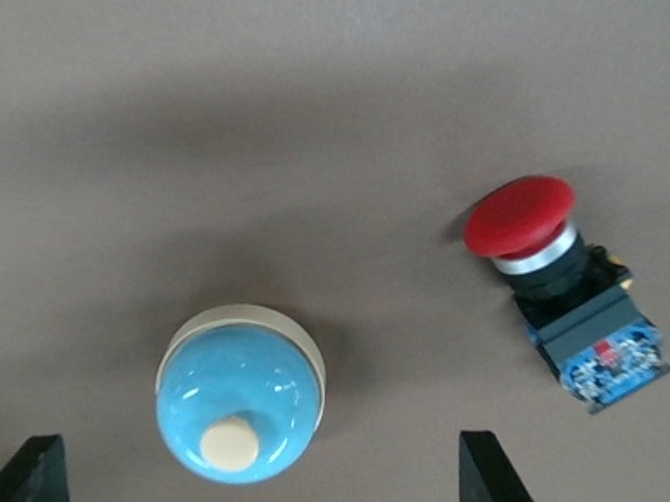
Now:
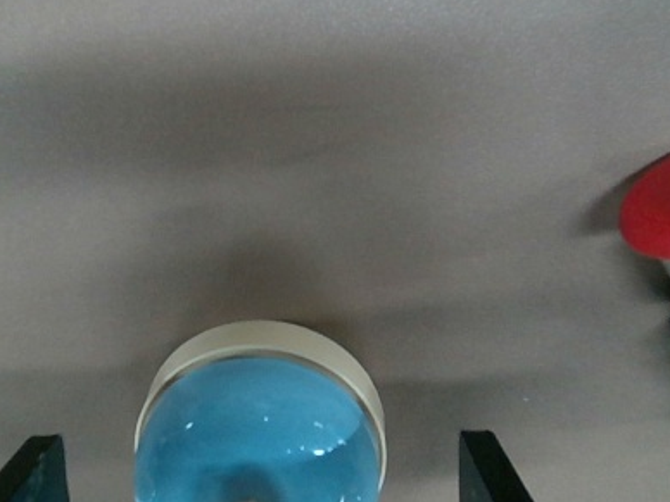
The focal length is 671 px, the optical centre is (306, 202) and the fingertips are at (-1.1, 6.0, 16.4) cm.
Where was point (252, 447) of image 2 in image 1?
[233, 382]
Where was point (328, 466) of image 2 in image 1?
[284, 396]
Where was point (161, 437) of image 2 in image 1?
[174, 378]
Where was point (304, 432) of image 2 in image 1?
[268, 374]
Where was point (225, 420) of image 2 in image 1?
[216, 366]
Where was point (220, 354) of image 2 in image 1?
[213, 325]
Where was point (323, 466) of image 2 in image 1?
[281, 396]
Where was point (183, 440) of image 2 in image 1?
[188, 381]
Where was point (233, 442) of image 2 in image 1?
[221, 379]
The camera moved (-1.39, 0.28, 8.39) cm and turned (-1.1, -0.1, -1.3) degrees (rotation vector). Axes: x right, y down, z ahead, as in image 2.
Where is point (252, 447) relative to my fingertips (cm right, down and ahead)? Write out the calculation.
Match in image 1: (233, 382)
Lens distortion: small
With the camera's turn undone = (233, 382) rotated by (1.1, 0.1, 1.3) degrees = (231, 367)
Parallax in y = 367 − 447 = -80 px
Pixels from centre = 367 − 202 = 165 px
Depth = (focal length × move down − pixels from centre × move ahead) ÷ parallax = (671 × 0.28 − 165 × 8.39) ÷ (-80) = (187.88 − 1384.35) ÷ (-80) = -1196.47 ÷ (-80) = 15.0 cm
Right of the camera = (x − centre x) × depth ÷ focal length = (252 − 306) × 15.0 ÷ 671 = -1.2 cm
Down from the camera = (y − centre y) × depth ÷ focal length = (447 − 202) × 15.0 ÷ 671 = 5.5 cm
Offset = (right, down, depth) − fingertips = (-1.2, 5.5, 15.0) − (-1.1, 6.0, 16.4) = (-0.1, -0.5, -1.4) cm
Would closing now pinch that exact spot? yes
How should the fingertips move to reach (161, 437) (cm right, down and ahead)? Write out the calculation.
Match in image 1: (174, 378)
Lens distortion: small
With the camera's turn undone = (174, 378) rotated by (1.1, 0.1, 1.3) degrees = (172, 361)
Parallax in y = 361 − 437 = -76 px
Pixels from centre = 361 − 202 = 159 px
Depth = (focal length × move down − pixels from centre × move ahead) ÷ parallax = (671 × 0.28 − 159 × 8.39) ÷ (-76) = (187.88 − 1334.01) ÷ (-76) = -1146.13 ÷ (-76) = 15.1 cm
Right of the camera = (x − centre x) × depth ÷ focal length = (161 − 306) × 15.1 ÷ 671 = -3.3 cm
Down from the camera = (y − centre y) × depth ÷ focal length = (437 − 202) × 15.1 ÷ 671 = 5.3 cm
Offset = (right, down, depth) − fingertips = (-3.3, 5.3, 15.1) − (-1.1, 6.0, 16.4) = (-2.2, -0.7, -1.3) cm
Would closing now pinch that exact spot? maybe
